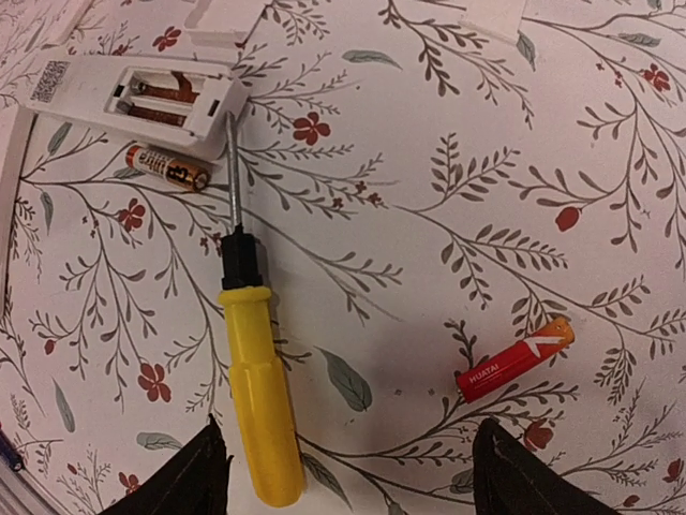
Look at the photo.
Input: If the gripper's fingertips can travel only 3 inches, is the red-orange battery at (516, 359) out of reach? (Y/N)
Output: N
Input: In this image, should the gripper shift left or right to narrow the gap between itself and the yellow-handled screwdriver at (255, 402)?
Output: left
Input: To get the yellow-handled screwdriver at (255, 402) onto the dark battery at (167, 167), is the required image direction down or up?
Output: up
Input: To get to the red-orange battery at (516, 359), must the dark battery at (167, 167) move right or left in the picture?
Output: right
